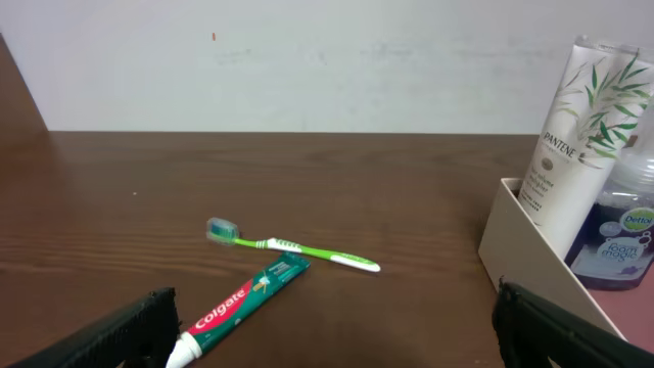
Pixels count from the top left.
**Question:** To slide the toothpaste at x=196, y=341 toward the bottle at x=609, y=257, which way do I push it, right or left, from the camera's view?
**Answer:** right

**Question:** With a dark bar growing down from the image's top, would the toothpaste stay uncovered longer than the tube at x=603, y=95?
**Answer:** yes

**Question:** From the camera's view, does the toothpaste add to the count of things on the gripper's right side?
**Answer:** no

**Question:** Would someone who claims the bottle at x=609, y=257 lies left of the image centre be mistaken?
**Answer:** yes

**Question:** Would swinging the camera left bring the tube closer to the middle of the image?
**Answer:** no

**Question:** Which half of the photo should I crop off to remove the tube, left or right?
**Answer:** right

